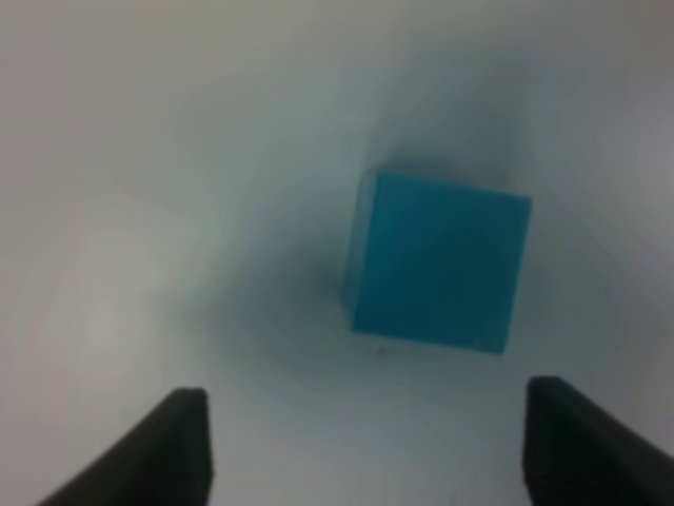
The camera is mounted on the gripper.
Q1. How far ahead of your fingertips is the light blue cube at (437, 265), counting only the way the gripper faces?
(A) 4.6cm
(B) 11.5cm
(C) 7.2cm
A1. A

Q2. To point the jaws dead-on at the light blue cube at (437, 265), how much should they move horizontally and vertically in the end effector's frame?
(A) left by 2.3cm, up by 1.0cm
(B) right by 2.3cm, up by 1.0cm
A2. B

